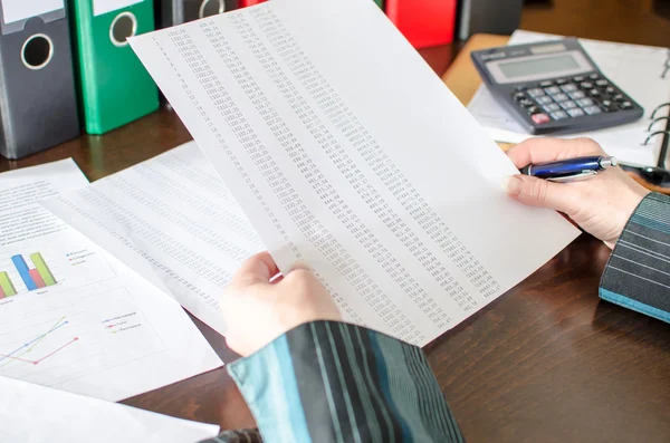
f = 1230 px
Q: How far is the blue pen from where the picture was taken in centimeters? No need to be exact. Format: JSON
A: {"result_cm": 96}
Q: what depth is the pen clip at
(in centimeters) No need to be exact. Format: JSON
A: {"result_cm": 97}
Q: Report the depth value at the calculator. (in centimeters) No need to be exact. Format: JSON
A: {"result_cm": 113}
